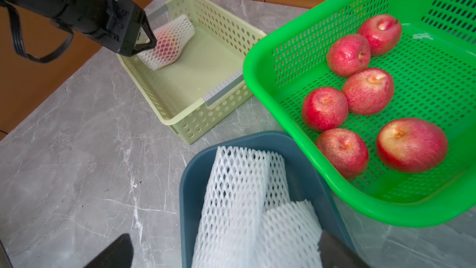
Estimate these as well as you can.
Q: From the camera's view, which side of the bare red apple at (x=412, y=142), left or right, is farther from the gripper?
A: right
Q: Sorting the bare red apple at (x=412, y=142) and the red speckled apple at (x=325, y=110) by pixel x in ascending order, which comes first, the bare red apple at (x=412, y=142) or the red speckled apple at (x=325, y=110)?
A: the red speckled apple
